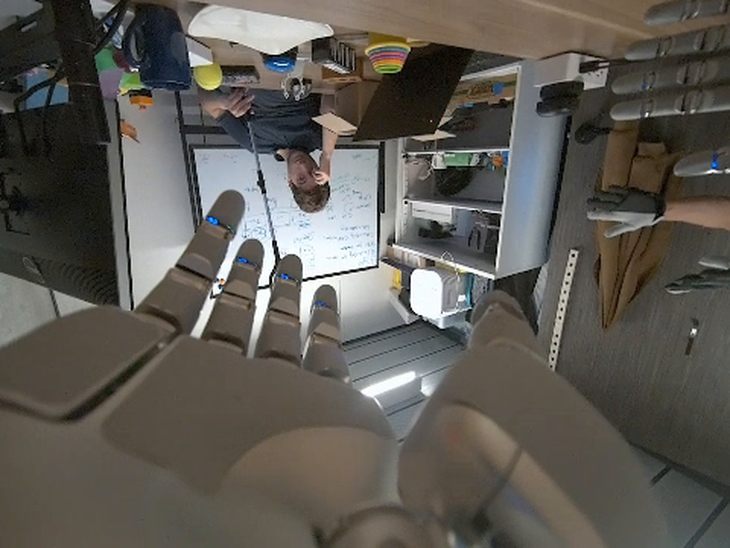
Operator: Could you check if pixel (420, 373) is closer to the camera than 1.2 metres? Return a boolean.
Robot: False
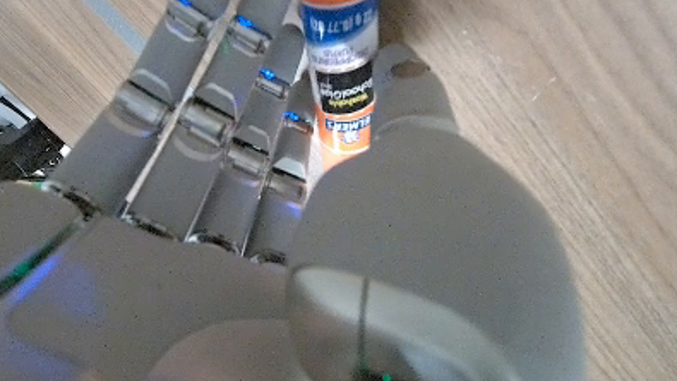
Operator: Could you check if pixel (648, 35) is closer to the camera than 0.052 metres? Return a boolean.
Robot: False
